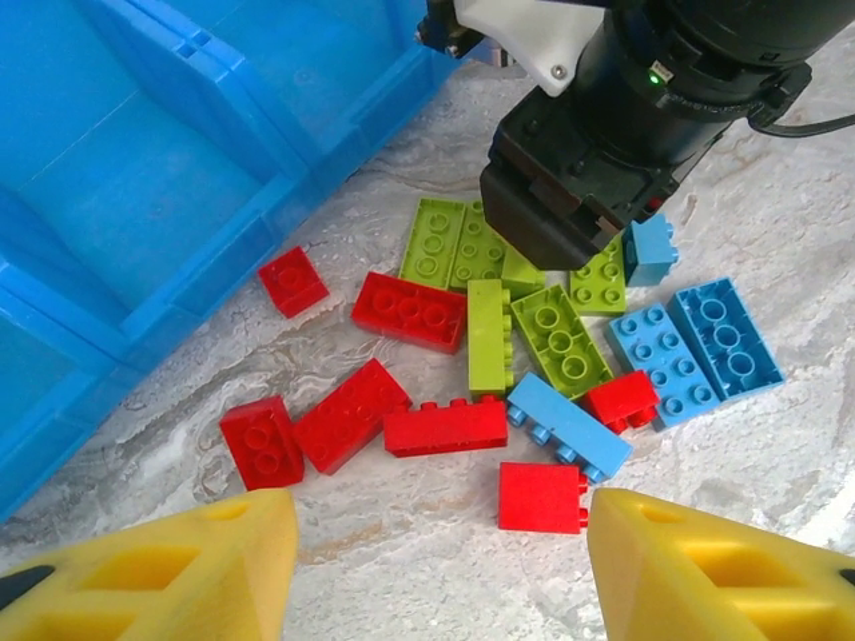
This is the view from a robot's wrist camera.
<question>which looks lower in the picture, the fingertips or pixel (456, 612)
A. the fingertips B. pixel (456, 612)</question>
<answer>B</answer>
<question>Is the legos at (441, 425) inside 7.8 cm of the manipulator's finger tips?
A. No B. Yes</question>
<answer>A</answer>
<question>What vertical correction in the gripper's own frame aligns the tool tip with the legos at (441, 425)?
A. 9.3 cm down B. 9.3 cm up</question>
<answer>A</answer>
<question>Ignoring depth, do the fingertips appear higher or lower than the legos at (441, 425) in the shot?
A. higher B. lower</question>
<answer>B</answer>
